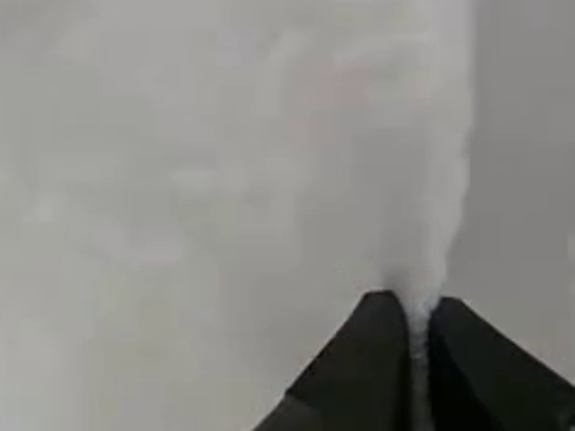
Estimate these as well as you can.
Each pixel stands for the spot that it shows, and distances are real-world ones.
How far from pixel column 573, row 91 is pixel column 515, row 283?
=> 4.6 inches.
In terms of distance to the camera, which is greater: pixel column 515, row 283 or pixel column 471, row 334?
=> Pixel column 515, row 283.
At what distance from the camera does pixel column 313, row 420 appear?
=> 2.8 inches.
